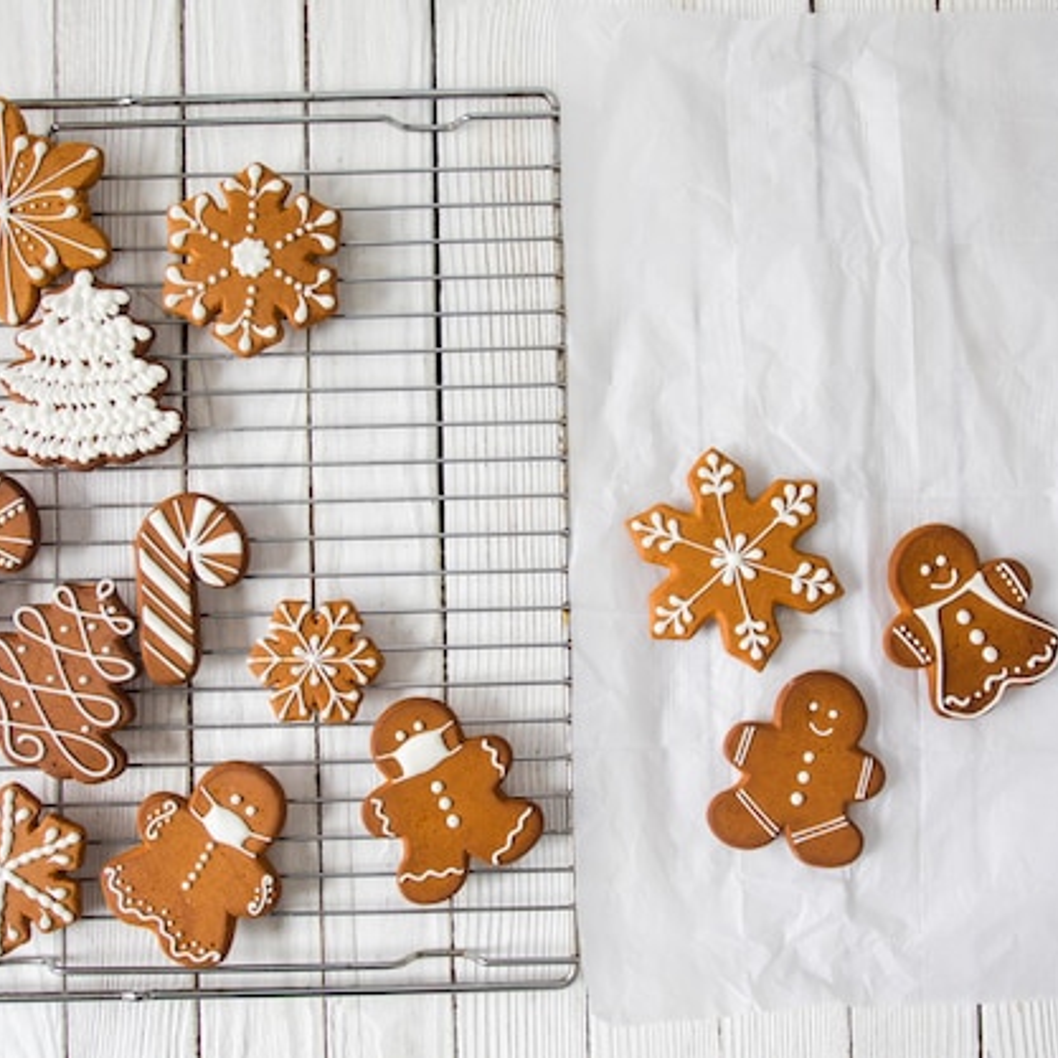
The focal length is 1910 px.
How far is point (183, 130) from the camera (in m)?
0.756
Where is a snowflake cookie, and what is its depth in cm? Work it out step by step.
Position in the image: (734, 559)
Edges: (688, 475), (780, 643)
Span in pixels = √((780 - 688)² + (643 - 475)²) = 192 px
Actual span ≈ 7.3 cm
Distance from the camera = focal length · actual span / span in pixels = 1910 · 7.3 / 192 = 72.6 cm
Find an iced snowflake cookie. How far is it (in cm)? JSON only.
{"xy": [3, 211], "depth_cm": 73.3}
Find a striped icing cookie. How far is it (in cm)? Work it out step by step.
Position in the image: (178, 574)
Edges: (158, 681), (201, 496)
Span in pixels = √((201 - 158)² + (681 - 496)²) = 190 px
Actual span ≈ 7.2 cm
Distance from the camera = focal length · actual span / span in pixels = 1910 · 7.2 / 190 = 72.4 cm
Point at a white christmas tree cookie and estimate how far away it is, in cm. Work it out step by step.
Position in the image: (84, 384)
Edges: (79, 468), (90, 272)
Span in pixels = √((90 - 79)² + (468 - 272)²) = 196 px
Actual span ≈ 7.5 cm
Distance from the camera = focal length · actual span / span in pixels = 1910 · 7.5 / 196 = 73.1 cm
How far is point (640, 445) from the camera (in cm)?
74.7
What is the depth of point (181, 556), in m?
0.727
